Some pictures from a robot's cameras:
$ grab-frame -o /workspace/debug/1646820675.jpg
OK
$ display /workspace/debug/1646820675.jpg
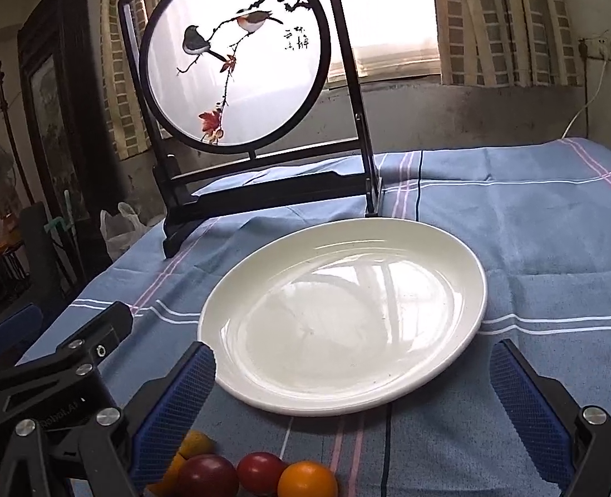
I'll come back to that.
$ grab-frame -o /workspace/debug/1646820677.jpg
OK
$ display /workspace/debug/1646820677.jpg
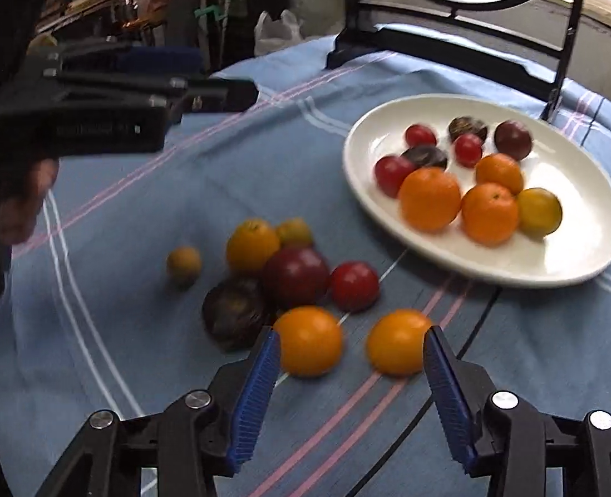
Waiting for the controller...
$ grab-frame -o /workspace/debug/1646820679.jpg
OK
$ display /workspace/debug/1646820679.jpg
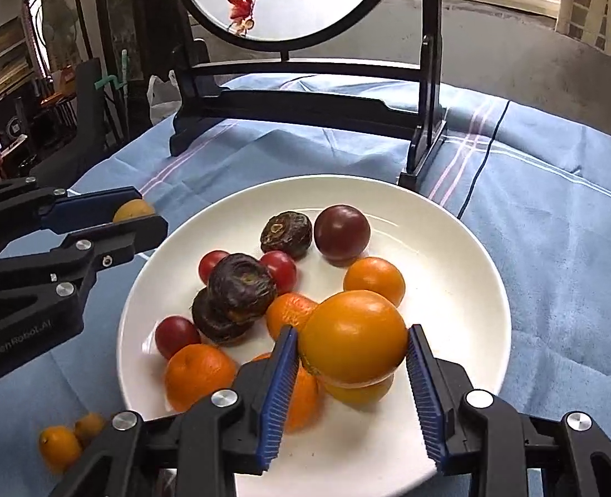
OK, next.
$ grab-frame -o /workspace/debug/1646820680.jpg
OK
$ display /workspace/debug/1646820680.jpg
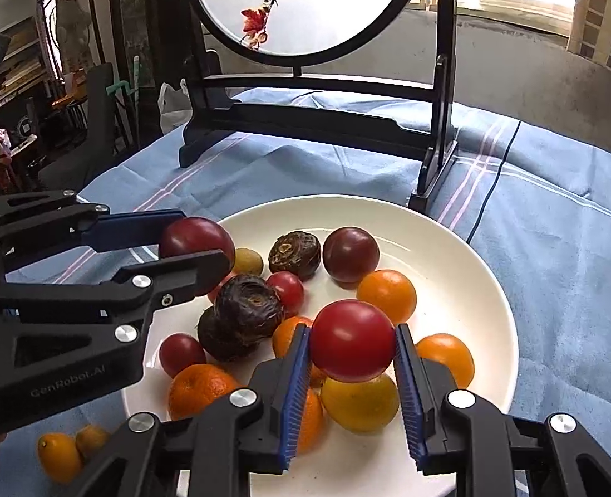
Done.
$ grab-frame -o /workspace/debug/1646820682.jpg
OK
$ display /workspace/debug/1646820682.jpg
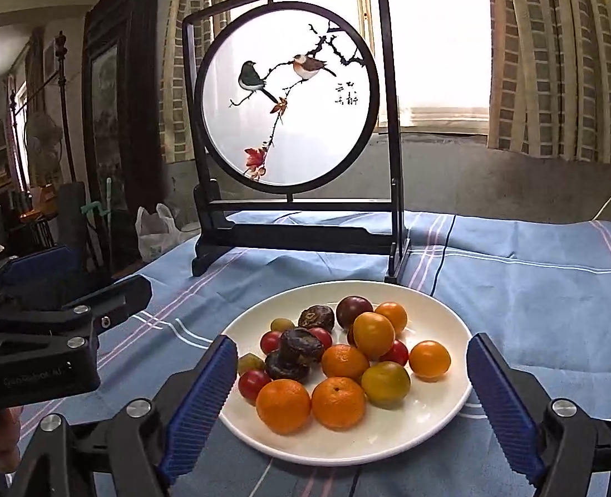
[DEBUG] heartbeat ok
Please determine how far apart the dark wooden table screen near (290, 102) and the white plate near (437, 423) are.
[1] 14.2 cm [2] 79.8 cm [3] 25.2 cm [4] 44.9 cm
4
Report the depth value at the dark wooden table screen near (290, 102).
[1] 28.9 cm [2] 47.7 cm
2
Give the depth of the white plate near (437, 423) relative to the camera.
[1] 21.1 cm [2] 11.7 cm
1
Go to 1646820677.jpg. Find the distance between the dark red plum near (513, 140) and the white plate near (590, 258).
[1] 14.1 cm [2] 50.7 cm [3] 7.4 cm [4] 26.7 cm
1
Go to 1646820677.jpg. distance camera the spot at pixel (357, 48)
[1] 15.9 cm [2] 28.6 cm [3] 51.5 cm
3
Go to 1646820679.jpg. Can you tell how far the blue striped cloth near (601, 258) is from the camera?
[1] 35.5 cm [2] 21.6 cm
2
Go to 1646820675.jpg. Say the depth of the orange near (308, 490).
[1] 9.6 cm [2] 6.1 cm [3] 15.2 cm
3
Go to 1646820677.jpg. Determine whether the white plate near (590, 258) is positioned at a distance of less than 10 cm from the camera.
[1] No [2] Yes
1
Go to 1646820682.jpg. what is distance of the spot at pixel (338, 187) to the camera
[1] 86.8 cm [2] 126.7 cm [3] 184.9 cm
2
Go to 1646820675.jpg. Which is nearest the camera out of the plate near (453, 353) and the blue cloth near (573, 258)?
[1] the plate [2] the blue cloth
1
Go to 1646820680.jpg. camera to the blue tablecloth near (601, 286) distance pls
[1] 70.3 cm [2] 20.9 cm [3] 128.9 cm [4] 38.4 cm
2
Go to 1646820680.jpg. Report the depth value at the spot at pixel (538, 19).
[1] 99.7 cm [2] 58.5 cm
2
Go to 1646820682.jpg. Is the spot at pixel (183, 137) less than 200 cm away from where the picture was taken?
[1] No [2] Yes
2
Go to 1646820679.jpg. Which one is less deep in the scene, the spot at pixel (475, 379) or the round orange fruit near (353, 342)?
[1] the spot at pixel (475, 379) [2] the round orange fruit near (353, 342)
2
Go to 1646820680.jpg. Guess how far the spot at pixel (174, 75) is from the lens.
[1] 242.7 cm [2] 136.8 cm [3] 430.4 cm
2
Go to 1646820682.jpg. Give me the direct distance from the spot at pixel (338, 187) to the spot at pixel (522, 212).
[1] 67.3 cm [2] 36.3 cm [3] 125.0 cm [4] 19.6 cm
1
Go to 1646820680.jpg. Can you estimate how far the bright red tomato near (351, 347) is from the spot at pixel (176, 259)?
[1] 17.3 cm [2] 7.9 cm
2
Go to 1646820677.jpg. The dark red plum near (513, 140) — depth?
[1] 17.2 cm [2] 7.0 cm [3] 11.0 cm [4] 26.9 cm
4
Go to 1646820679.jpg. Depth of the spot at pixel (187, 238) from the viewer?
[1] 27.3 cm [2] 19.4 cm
1
